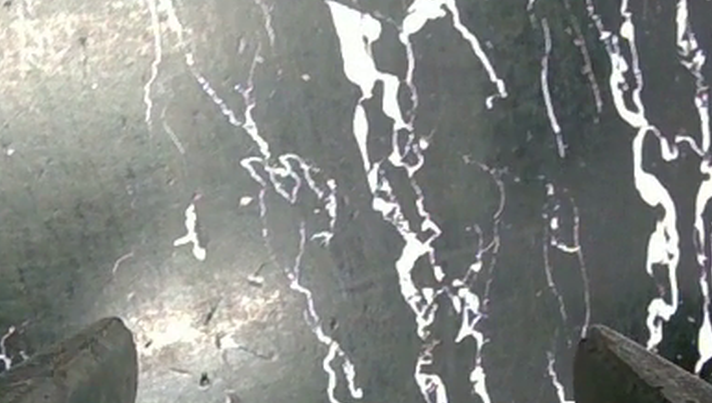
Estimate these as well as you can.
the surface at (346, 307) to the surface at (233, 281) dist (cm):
4
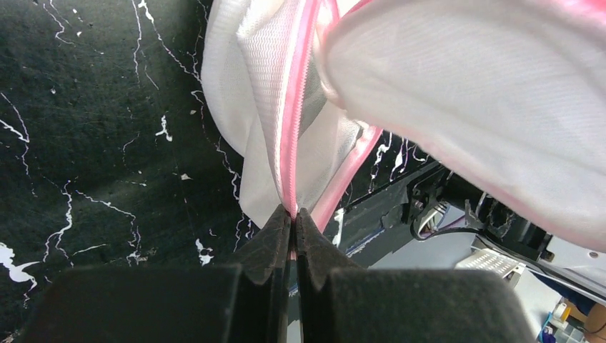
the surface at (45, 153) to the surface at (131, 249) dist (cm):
8
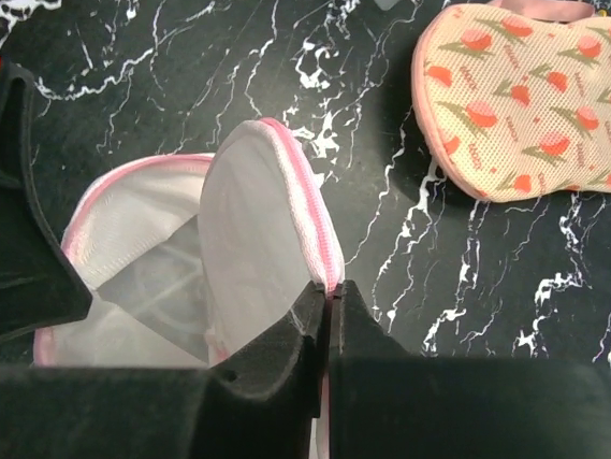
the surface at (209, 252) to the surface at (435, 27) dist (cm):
28
